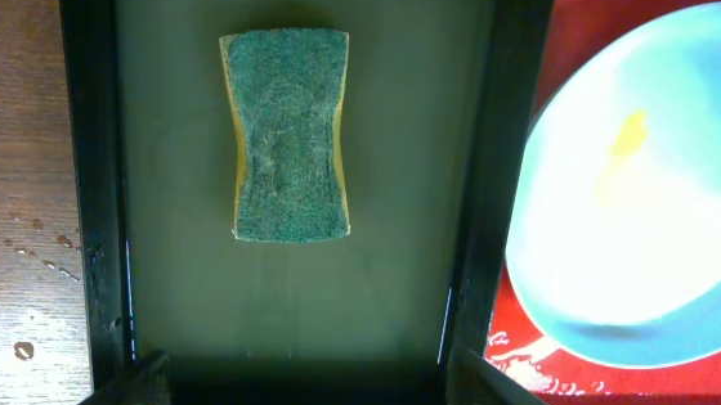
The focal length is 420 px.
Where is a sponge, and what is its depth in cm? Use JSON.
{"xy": [283, 63], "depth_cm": 17.5}
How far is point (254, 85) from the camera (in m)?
0.178
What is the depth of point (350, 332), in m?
0.237
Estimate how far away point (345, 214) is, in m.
0.200
